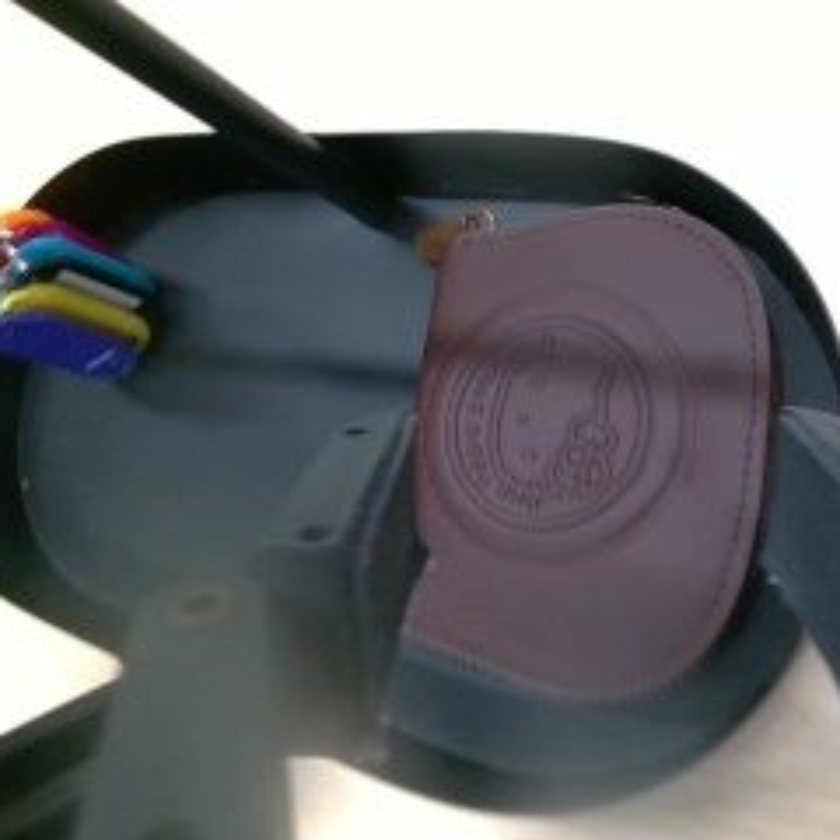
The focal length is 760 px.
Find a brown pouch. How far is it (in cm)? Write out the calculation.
Pixel: (596, 390)
Edges: (555, 695), (625, 207)
Size in pixels = sqrt((625 - 555)^2 + (695 - 207)^2) = 493 px
Actual size ≈ 10.5 cm
Depth = focal length * actual size / size in pixels = 760 * 10.5 / 493 = 16.2 cm
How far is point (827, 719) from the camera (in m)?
0.16
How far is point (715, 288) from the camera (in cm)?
15.7
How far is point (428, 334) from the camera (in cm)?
18.4
